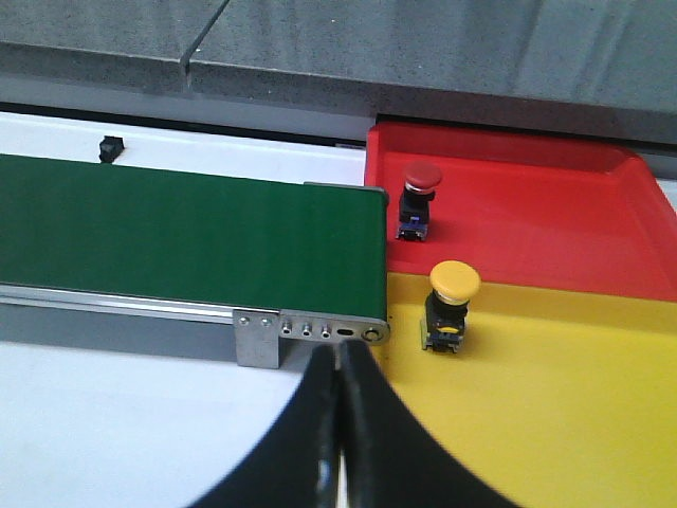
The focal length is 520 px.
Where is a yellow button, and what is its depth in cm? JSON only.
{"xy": [455, 279], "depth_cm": 39.2}
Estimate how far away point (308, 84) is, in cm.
59.3
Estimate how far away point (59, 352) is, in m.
0.414
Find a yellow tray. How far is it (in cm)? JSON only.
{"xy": [553, 402], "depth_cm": 40.4}
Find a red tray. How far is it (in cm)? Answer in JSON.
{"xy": [546, 212], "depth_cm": 57.8}
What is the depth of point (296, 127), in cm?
64.7
